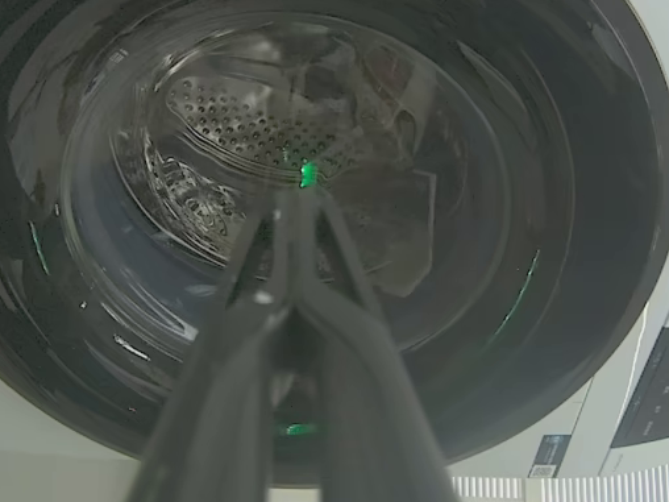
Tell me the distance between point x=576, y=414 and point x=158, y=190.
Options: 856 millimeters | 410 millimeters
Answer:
410 millimeters
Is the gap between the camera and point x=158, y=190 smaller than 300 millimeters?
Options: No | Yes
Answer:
No
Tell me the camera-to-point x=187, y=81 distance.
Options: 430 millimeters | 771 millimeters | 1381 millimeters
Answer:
430 millimeters
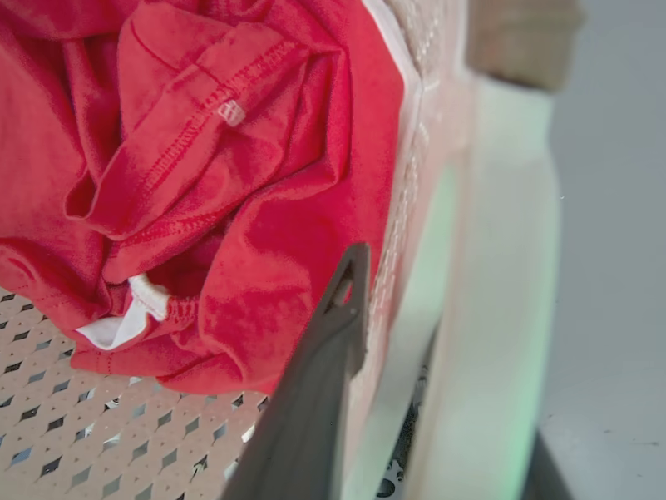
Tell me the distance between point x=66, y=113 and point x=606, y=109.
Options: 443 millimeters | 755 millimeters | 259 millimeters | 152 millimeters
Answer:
443 millimeters
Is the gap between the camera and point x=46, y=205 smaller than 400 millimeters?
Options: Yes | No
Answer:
Yes
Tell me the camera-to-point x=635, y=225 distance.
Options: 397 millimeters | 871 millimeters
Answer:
397 millimeters
